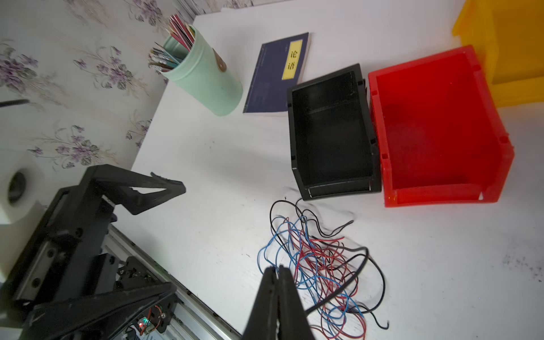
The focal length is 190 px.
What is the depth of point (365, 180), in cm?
28.1
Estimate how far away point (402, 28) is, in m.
0.36
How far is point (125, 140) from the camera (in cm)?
61.3
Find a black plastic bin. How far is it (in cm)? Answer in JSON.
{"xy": [335, 152], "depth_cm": 34.8}
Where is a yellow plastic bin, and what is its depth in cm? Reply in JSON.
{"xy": [495, 18], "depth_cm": 23.6}
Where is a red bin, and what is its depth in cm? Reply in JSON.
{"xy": [446, 150], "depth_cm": 28.2}
